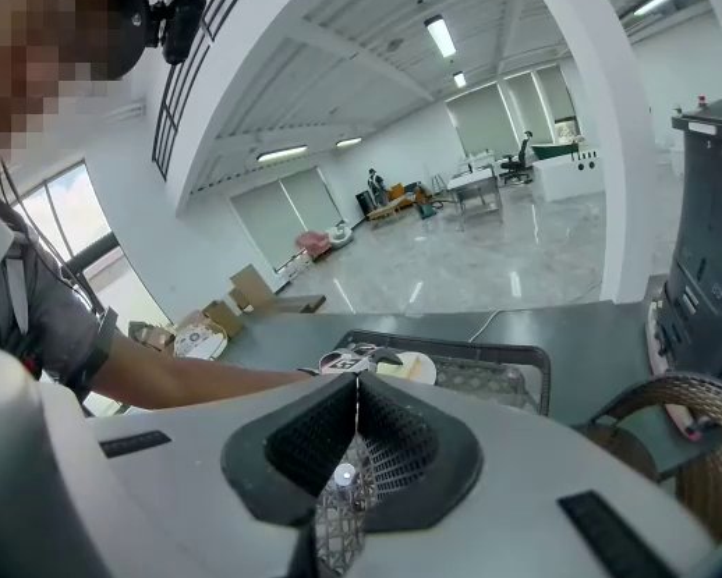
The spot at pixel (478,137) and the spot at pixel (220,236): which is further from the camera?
The spot at pixel (478,137)

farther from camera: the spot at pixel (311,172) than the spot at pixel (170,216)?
Yep

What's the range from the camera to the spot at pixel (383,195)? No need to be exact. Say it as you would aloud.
Twenty feet

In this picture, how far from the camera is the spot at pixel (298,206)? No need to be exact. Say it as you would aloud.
Eighteen feet

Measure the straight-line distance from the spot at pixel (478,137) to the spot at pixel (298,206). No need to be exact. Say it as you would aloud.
Eighteen feet

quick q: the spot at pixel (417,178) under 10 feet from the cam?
Nope

